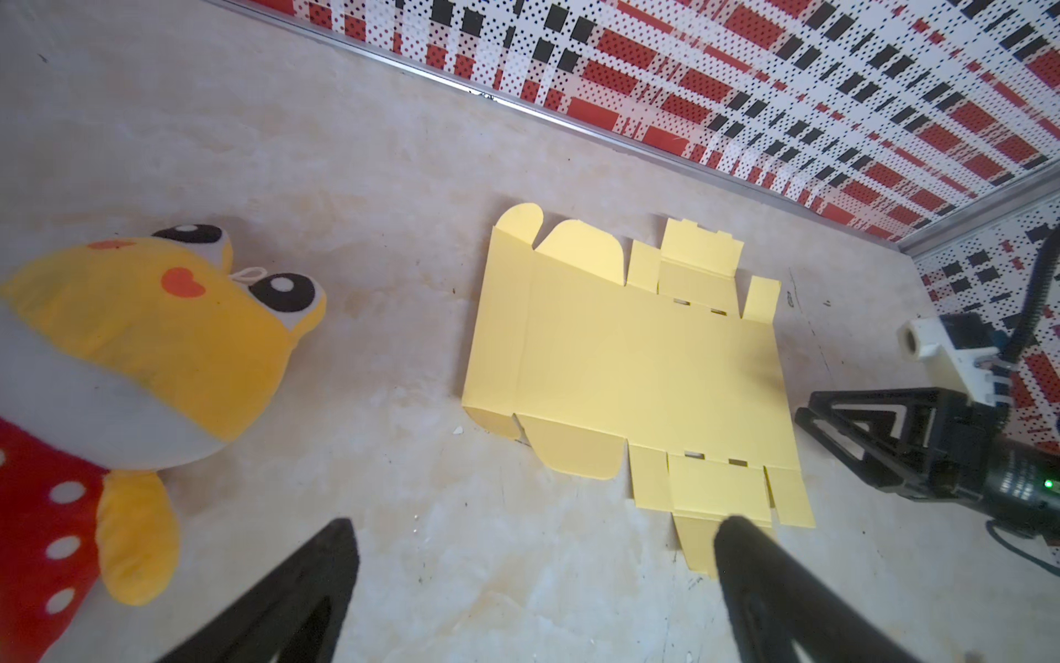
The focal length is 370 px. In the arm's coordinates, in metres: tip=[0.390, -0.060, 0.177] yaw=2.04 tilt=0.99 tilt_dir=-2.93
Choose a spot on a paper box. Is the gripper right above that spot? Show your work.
Paper box: at (609, 362)
Going straight down, the gripper lands at: (435, 538)
Gap right in the picture ≈ 0.135 m
Gap up in the picture ≈ 0.128 m
Picture right, in the arm's axes = (cos(yaw), sin(yaw)) = (cos(2.04), sin(2.04)) = (-0.452, 0.892)
Picture up, in the arm's axes = (-sin(yaw), cos(yaw)) = (-0.892, -0.452)
Move = gap right × picture right + gap up × picture up = 0.135 × (-0.452, 0.892) + 0.128 × (-0.892, -0.452) = (-0.175, 0.063) m
New position = tip + move = (0.390, -0.060) + (-0.175, 0.063) = (0.215, 0.003) m
Length of the move = √((-0.175)² + 0.063²) = 0.186 m
Lined up (within 0.02 m)? 0.186 ≥ 0.02, so no
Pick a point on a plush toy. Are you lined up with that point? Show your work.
Plush toy: at (145, 346)
Going straight down, the gripper lands at: (435, 538)
Gap right in the picture ≈ -0.132 m
Gap up in the picture ≈ 0.065 m
Picture right, in the arm's axes = (cos(yaw), sin(yaw)) = (cos(2.04), sin(2.04)) = (-0.452, 0.892)
Picture up, in the arm's axes = (-sin(yaw), cos(yaw)) = (-0.892, -0.452)
Move = gap right × picture right + gap up × picture up = -0.132 × (-0.452, 0.892) + 0.065 × (-0.892, -0.452) = (0.002, -0.147) m
New position = tip + move = (0.390, -0.060) + (0.002, -0.147) = (0.392, -0.207) m
Length of the move = √(0.002² + (-0.147)²) = 0.147 m
Lined up (within 0.02 m)? 0.147 ≥ 0.02, so no
